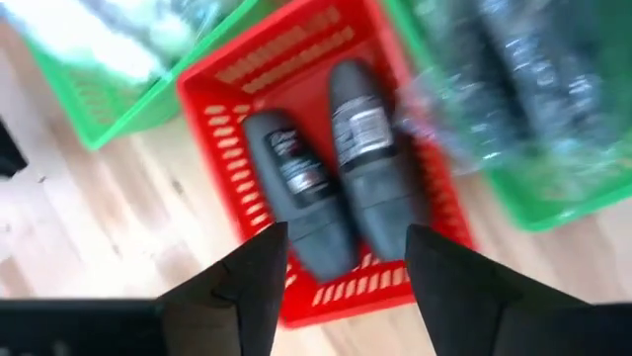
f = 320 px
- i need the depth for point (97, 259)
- It's about 30.3 centimeters away.
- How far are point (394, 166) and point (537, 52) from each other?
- It's about 7.5 centimeters.
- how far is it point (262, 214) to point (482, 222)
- ~13.2 centimeters
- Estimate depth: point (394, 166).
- Looks like 16.5 centimeters.
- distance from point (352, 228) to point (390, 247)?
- Roughly 2.5 centimeters.
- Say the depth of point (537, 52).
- Estimated at 12.1 centimeters.
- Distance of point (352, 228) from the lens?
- It's 18.3 centimeters away.
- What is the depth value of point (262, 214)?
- 19.3 centimeters or so.
